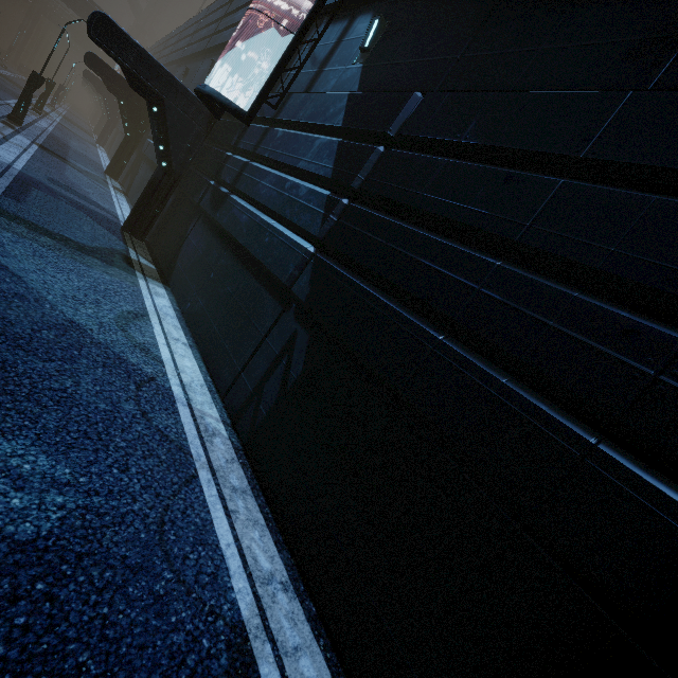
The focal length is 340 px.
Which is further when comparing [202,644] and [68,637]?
[202,644]

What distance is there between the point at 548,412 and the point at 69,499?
4.09m

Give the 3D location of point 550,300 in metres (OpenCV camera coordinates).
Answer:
(1.83, -0.33, 2.93)

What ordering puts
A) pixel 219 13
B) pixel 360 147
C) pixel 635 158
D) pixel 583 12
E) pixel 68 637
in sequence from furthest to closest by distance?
pixel 219 13
pixel 360 147
pixel 583 12
pixel 635 158
pixel 68 637

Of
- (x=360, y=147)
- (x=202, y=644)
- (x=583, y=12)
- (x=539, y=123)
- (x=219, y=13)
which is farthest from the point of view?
(x=219, y=13)

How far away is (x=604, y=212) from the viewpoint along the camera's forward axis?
2.90 metres

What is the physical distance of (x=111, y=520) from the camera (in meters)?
3.03

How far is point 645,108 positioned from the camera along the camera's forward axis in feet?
9.75

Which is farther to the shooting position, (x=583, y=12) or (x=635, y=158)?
(x=583, y=12)

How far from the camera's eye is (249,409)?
5359mm

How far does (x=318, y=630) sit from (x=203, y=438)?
8.83 feet

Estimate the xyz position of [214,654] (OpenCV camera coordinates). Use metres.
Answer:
(-0.97, 2.46, 2.64)

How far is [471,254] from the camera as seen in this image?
11.7 feet

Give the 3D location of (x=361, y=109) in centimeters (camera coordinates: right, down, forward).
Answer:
(39, -398, 588)

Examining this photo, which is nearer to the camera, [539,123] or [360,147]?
[539,123]

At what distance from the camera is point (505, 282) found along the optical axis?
10.6 ft

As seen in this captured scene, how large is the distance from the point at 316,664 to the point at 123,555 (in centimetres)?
197

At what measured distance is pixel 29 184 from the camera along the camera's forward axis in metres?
9.51

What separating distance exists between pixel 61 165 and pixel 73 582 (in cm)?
1782

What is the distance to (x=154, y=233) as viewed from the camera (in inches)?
481

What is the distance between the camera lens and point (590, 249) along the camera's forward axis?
2.87 meters

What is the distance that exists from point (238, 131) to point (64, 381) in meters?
8.37

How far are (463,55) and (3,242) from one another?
8211 mm
